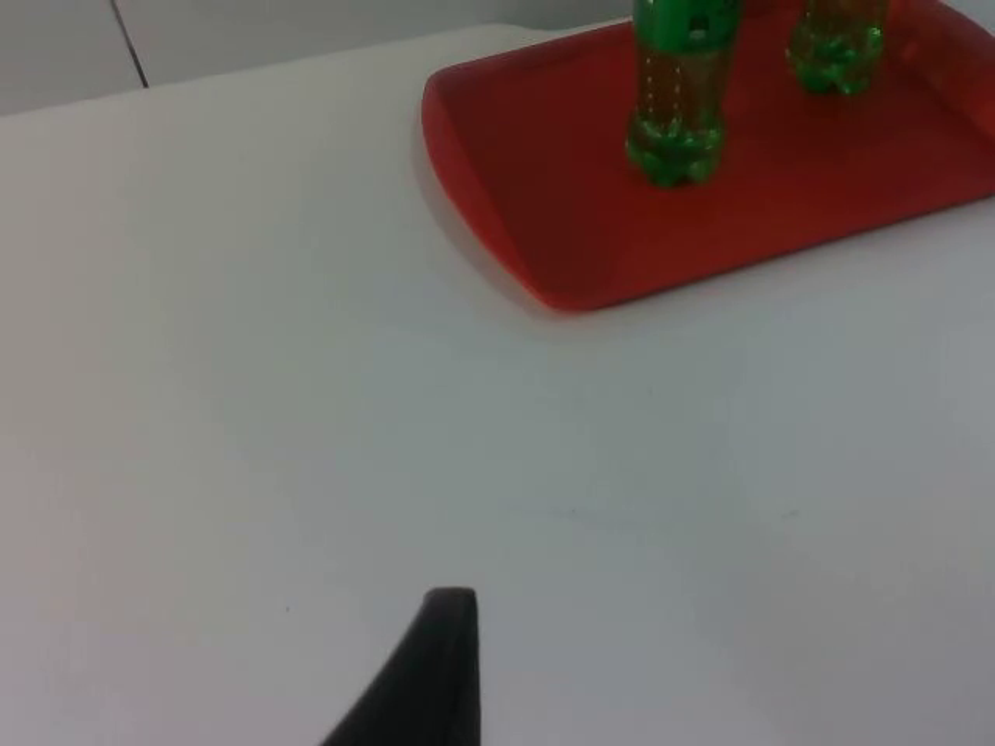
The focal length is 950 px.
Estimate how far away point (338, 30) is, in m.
0.706
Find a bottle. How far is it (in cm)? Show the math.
Position in the image: (686, 38)
Edge pixels: (638, 89), (723, 94)
Apparent size = √((723 - 638)² + (94 - 89)²) = 85 px
Physical size ≈ 5.0 cm
Distance = focal length × physical size / apparent size = 950 × 5.0 / 85 = 55.9 cm
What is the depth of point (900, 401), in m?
0.494
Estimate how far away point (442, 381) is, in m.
0.516
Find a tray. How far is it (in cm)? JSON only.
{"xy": [523, 125], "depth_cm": 65.1}
